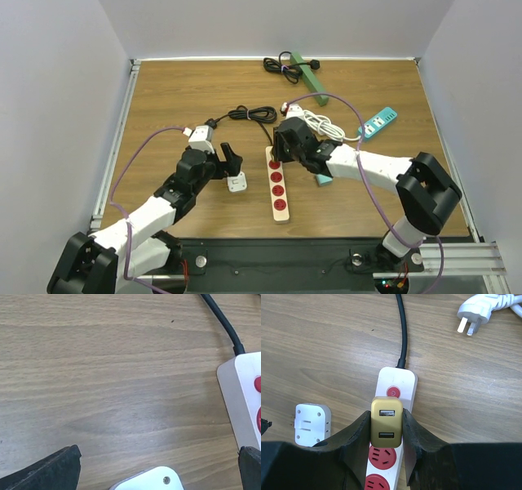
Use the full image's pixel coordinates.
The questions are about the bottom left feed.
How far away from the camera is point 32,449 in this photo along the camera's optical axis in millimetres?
211

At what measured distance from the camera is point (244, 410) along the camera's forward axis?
0.802 ft

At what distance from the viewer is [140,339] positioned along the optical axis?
26.1cm

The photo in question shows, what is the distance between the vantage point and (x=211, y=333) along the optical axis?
11.29 inches

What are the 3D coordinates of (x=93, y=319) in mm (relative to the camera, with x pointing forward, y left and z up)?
(253, 30, 59)

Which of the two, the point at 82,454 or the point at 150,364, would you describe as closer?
the point at 82,454

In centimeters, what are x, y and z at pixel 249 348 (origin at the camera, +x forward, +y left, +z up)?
(29.7, -12.3, 4.6)

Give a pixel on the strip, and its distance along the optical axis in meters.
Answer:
(248,370), 0.251 meters

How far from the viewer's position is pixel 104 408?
23.4cm

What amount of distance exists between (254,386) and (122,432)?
0.400 ft

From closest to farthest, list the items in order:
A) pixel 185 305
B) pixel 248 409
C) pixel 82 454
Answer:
pixel 82 454
pixel 248 409
pixel 185 305

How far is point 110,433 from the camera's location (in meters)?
0.230

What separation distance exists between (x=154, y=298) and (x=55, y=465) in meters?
0.202

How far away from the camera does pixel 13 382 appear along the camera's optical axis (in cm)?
22.1

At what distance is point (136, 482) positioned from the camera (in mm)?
208

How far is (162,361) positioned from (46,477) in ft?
0.561

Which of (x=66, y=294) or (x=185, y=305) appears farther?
(x=185, y=305)

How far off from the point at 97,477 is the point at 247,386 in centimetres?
14.6
